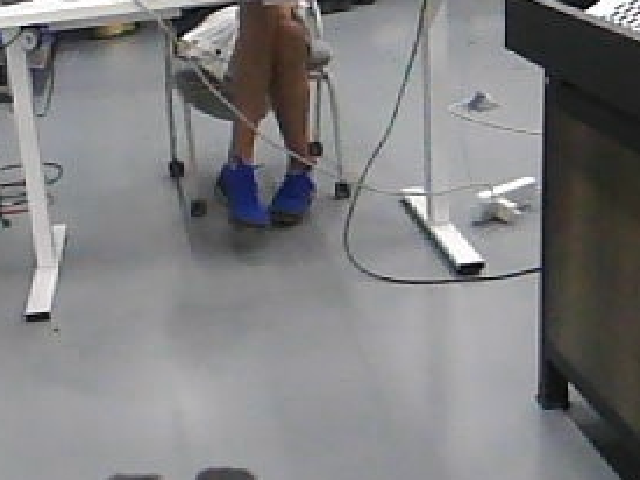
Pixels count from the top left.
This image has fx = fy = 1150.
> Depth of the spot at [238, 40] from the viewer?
It's roughly 3226mm from the lens.
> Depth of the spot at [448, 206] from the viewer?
It's roughly 3193mm from the lens.
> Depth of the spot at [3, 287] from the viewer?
It's roughly 2999mm from the lens.
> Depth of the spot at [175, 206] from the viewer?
It's roughly 3598mm from the lens.
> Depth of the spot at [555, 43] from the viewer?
It's roughly 1825mm from the lens.
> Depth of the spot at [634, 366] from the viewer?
It's roughly 1812mm from the lens.
